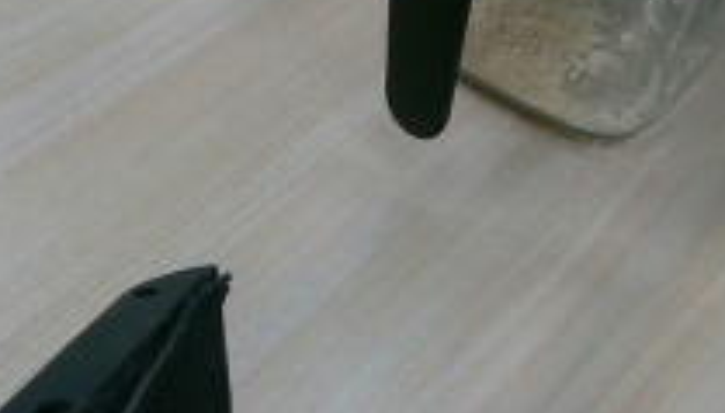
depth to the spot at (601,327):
5.9in
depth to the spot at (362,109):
7.6in
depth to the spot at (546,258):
6.4in
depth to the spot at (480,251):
6.5in
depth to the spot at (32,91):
7.9in
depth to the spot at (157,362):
3.2in
